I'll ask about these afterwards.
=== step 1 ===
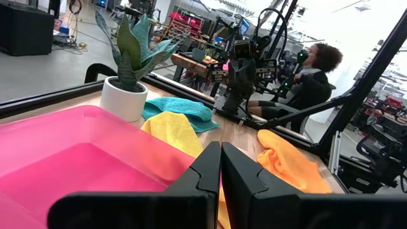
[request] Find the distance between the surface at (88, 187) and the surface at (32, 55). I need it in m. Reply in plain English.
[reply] My estimate is 3.63 metres.
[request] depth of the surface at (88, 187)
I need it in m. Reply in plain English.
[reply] Estimated at 0.28 metres.
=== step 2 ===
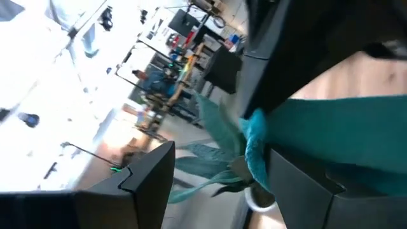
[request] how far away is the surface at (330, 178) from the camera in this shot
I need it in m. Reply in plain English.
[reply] Close to 0.07 metres.
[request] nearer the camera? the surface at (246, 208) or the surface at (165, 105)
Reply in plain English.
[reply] The nearer one is the surface at (246, 208).
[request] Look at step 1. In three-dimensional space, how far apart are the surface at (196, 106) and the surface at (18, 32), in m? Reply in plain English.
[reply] The distance is about 3.24 metres.
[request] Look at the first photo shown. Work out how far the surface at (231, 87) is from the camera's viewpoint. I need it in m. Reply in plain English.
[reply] Looks like 0.72 metres.
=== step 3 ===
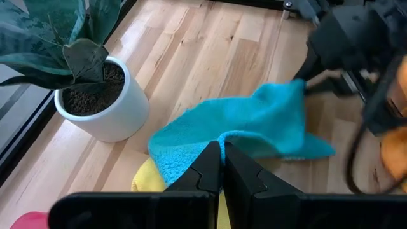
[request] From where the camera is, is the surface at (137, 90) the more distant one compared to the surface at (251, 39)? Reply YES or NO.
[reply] NO.
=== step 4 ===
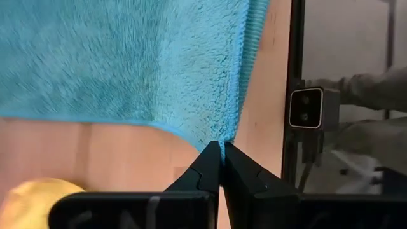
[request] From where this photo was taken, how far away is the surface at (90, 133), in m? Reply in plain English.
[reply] Roughly 0.20 metres.
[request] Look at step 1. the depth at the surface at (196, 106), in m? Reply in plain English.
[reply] About 0.60 metres from the camera.
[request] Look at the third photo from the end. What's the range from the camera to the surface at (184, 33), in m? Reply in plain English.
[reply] About 4.13 metres.
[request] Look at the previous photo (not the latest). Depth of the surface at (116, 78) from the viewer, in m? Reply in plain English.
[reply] Roughly 0.27 metres.
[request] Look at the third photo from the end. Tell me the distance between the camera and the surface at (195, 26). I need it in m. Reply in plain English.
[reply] Depth: 4.08 metres.
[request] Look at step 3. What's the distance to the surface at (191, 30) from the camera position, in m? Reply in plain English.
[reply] I'd say 0.39 metres.
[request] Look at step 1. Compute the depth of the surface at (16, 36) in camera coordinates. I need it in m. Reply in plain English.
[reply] Maybe 2.59 metres.
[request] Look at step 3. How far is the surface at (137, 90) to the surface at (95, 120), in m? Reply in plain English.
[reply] My estimate is 0.07 metres.
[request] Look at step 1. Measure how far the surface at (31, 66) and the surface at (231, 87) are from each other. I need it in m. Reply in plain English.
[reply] Roughly 3.08 metres.
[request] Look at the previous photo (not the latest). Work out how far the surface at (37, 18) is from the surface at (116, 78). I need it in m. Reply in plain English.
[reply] I get 0.09 metres.
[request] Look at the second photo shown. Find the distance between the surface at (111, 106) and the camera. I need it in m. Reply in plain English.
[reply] Depth: 4.26 metres.
